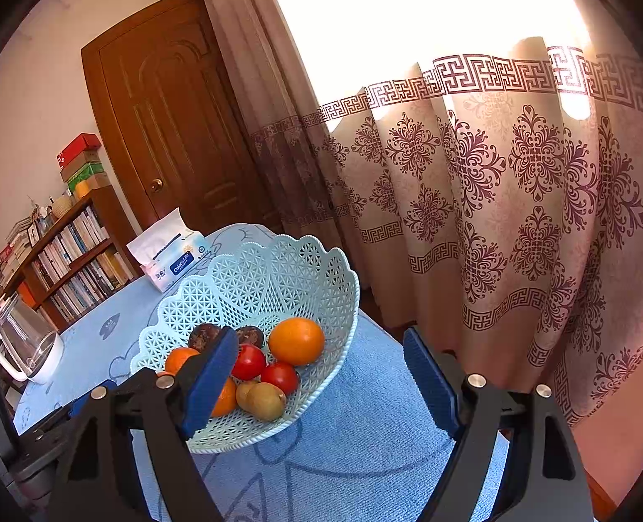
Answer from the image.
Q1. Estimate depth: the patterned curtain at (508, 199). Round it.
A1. Around 11 in.

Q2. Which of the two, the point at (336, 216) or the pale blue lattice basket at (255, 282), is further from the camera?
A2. It would be the point at (336, 216).

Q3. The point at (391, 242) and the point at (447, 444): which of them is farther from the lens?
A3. The point at (391, 242).

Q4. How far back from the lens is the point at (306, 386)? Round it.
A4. Around 6 in.

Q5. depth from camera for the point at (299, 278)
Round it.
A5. The camera is 10 in from the point at (299, 278).

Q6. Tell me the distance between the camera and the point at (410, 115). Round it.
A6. Close to 17 in.

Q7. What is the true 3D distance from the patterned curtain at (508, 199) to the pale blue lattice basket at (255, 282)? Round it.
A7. Estimated: 14 in.

